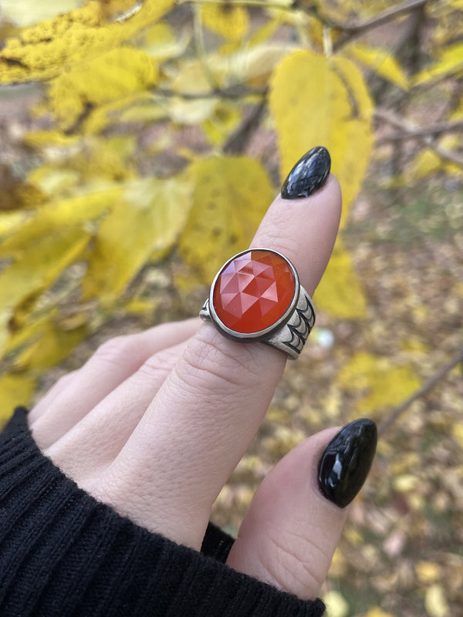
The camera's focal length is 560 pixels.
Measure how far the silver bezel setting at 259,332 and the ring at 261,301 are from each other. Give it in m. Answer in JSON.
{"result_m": 0.008}
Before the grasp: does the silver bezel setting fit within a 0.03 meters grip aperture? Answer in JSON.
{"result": true}
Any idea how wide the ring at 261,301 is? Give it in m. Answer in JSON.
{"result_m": 0.022}
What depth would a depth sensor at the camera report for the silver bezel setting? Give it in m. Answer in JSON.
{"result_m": 0.127}
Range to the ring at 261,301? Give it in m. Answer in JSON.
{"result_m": 0.129}
